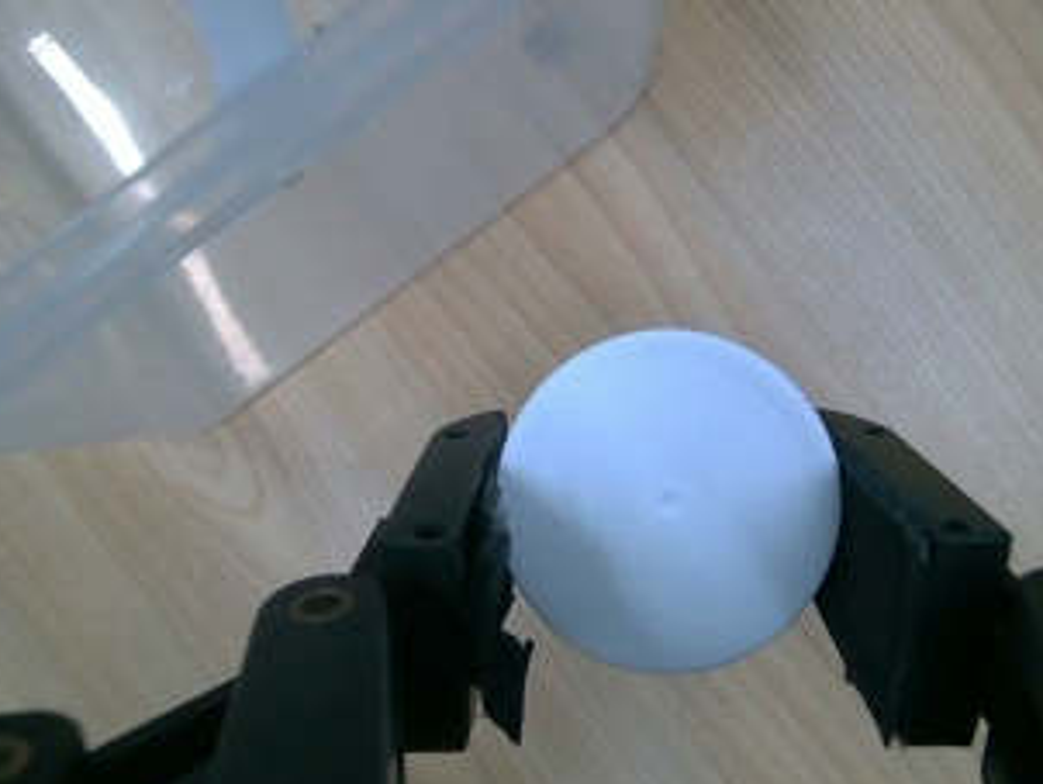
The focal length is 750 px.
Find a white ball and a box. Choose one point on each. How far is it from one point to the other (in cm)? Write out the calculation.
White ball: at (671, 502), depth ≈ 8.5 cm
Box: at (170, 177), depth ≈ 8.9 cm
Gap in the image plane ≈ 7.0 cm
Depth gap = 8.9 − 8.5 = 0.4 cm
Distance = √(gap in the image plane² + depth gap²) = √(7.0² + 0.4²) = 7.0 cm
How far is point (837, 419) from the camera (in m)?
0.097
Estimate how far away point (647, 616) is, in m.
0.085
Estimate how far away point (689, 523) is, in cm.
8.4
